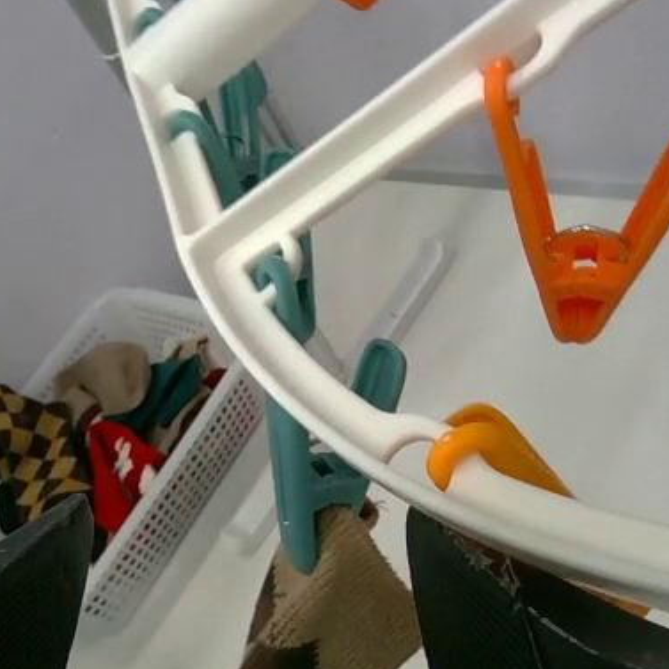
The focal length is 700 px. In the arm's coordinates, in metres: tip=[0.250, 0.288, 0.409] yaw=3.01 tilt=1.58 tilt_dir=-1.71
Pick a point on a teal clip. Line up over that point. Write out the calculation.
Teal clip: pixel (313, 488)
Spot straight below the gripper: (285, 548)
Error right in the picture: about 0.011 m
Error up in the picture: about 0.007 m
Picture right, in the arm's axes = (cos(yaw), sin(yaw)) = (cos(3.01), sin(3.01)) = (-0.991, 0.131)
Picture up, in the arm's axes = (-sin(yaw), cos(yaw)) = (-0.131, -0.991)
Move = error right * picture right + error up * picture up = 0.011 * (-0.991, 0.131) + 0.007 * (-0.131, -0.991) = (-0.012, -0.005) m
Target = tip + move = (0.250, 0.288) + (-0.012, -0.005) = (0.238, 0.283) m
Length of the move = sqrt((-0.012)^2 + (-0.005)^2) = 0.013 m
Already lined up (within 0.02 m)? 0.013 < 0.02, so yes
